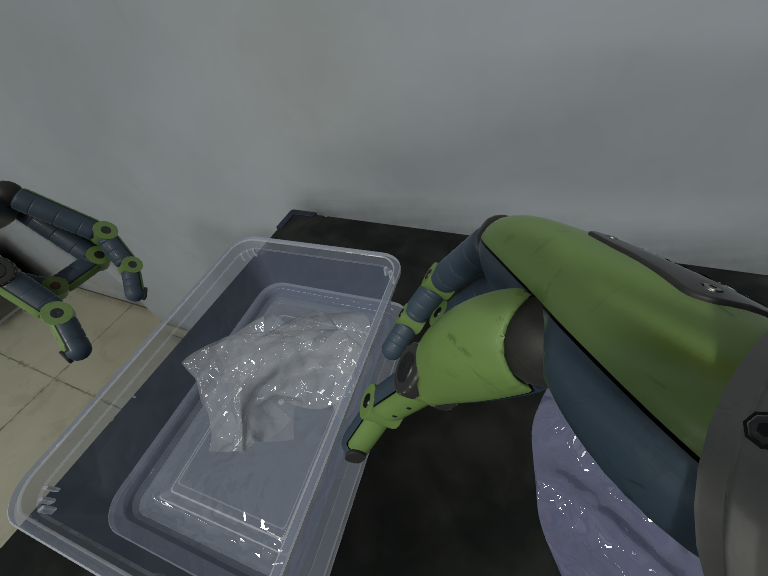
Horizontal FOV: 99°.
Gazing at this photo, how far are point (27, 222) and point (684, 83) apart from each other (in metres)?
0.521

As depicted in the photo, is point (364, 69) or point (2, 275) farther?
point (364, 69)

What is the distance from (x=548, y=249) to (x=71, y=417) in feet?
5.410

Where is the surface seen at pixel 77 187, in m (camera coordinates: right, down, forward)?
(-0.691, -0.227, 0.735)

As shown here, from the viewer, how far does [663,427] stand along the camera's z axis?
0.046 m

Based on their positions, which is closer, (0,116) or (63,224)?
(63,224)

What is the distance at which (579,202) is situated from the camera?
1.179 ft

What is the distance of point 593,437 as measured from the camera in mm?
57

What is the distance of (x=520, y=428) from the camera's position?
25.9cm

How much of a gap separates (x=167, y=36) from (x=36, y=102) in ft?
1.273

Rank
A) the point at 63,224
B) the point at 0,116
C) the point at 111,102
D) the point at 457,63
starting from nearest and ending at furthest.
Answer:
the point at 63,224
the point at 457,63
the point at 111,102
the point at 0,116

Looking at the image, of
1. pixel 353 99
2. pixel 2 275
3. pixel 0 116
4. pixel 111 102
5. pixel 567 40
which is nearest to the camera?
pixel 2 275

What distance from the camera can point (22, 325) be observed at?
150.9cm

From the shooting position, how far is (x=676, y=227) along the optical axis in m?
0.343

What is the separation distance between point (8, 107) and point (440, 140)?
2.669 feet

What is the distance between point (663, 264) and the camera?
67 millimetres

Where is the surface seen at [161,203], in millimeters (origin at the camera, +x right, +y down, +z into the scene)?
(-451, -171, 661)

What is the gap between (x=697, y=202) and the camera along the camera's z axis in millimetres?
319

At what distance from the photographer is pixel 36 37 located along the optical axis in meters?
0.458

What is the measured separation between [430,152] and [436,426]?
0.292m

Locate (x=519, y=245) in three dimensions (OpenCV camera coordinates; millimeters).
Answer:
(39, -12, 93)

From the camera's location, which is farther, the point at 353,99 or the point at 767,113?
the point at 353,99

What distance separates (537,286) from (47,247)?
192.9 centimetres
